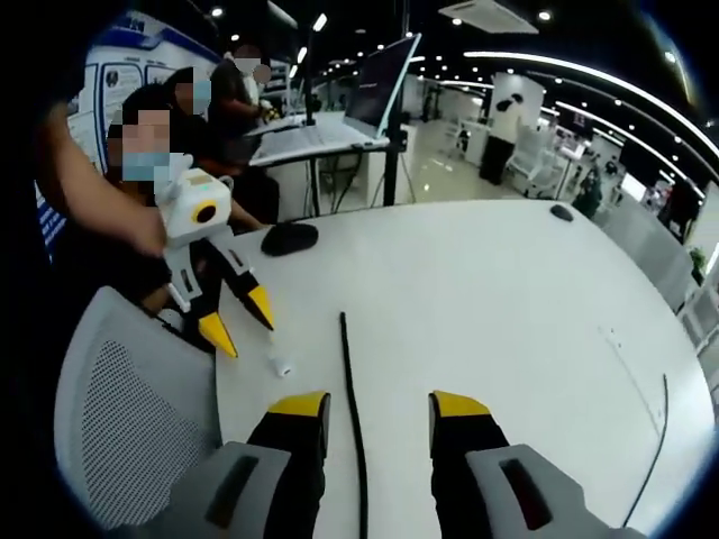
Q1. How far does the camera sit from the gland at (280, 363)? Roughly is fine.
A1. Estimated at 24 centimetres.

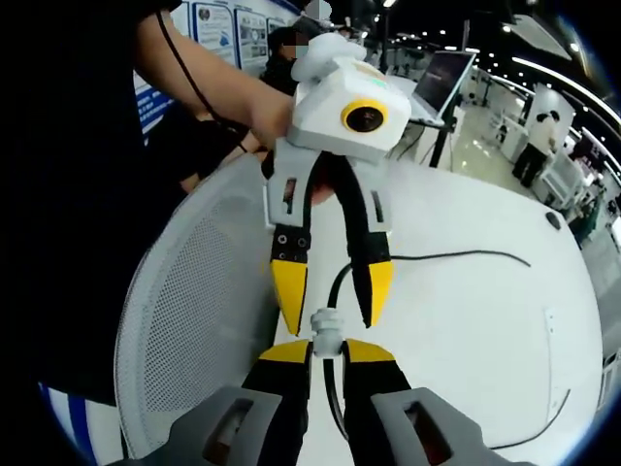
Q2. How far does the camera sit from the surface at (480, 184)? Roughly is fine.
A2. Estimated at 49 centimetres.

